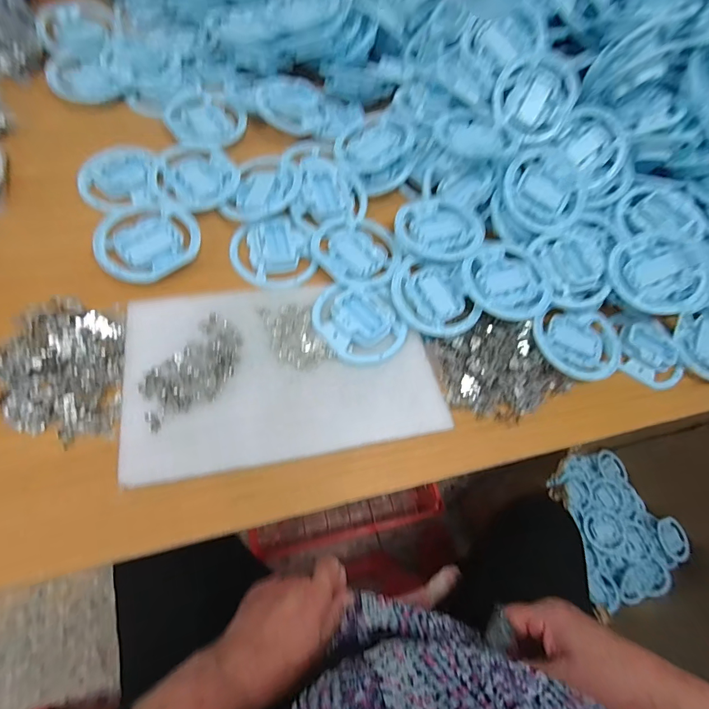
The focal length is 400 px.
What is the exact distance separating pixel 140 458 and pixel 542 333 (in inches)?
17.32

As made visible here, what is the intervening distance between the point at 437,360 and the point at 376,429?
0.107m

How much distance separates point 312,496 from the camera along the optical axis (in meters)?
0.370

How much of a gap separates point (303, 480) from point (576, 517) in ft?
3.411

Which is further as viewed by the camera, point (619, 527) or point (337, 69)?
point (619, 527)

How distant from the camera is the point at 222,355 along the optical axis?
399 mm

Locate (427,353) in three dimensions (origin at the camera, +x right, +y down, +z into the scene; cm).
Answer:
(8.1, -0.2, 44.5)

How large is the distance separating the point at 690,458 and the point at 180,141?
129.8 cm

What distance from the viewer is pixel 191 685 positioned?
0.291 metres

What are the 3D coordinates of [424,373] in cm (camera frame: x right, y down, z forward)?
(7.6, 2.0, 43.4)

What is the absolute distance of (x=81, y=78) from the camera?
1.818 feet

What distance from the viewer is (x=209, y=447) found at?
368 mm

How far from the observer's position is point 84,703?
2.799ft

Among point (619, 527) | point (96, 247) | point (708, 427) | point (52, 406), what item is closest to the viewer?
point (52, 406)

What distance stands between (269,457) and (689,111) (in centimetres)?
68.1

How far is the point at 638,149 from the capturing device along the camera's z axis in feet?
1.792

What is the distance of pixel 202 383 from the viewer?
38.4cm

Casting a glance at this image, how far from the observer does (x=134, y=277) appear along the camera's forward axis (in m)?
0.419

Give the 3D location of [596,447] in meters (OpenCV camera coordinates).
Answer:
(0.740, 0.284, 1.226)

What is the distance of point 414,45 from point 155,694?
0.845m

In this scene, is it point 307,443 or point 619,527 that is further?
point 619,527

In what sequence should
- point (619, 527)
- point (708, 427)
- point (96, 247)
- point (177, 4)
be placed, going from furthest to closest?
1. point (619, 527)
2. point (708, 427)
3. point (177, 4)
4. point (96, 247)
